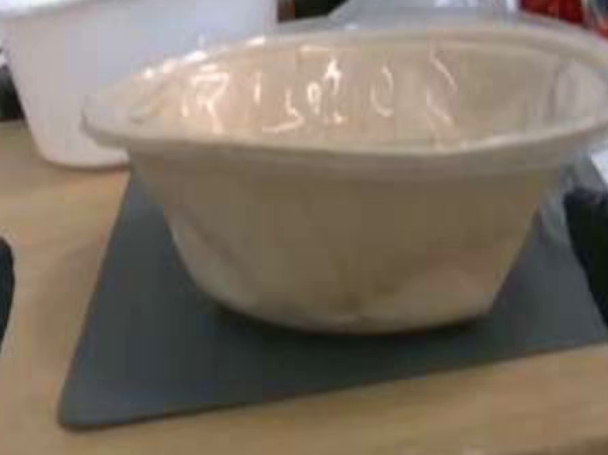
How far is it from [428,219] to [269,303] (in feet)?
0.204

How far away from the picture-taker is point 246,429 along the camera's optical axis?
0.693ft

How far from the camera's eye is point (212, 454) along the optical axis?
8.02 inches

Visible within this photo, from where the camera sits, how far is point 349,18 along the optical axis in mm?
371

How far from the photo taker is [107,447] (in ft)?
0.690

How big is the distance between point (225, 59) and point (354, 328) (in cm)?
13.5

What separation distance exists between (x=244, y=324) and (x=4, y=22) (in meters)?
0.248

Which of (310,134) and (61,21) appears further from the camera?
(61,21)

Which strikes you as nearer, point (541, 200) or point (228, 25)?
point (541, 200)

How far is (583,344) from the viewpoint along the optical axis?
0.226m

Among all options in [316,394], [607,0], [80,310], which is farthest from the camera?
[607,0]

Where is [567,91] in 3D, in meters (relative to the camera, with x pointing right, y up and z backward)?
(0.089, 0.035, -0.237)

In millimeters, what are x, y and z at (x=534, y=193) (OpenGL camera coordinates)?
(69, 8, -209)

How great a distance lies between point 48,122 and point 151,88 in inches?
6.01

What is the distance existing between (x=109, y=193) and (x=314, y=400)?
219 millimetres

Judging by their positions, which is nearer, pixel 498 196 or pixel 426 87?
pixel 498 196

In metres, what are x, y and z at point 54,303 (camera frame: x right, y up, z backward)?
(-0.111, -0.026, -0.290)

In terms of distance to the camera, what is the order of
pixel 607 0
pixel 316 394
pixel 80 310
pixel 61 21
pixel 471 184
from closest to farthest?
pixel 471 184 < pixel 316 394 < pixel 80 310 < pixel 61 21 < pixel 607 0

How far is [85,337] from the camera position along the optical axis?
0.262 m

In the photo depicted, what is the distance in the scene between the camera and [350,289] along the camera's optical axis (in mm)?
220

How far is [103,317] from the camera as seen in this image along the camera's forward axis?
27.2 centimetres

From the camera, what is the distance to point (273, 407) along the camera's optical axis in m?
0.219

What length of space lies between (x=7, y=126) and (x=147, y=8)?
237 millimetres
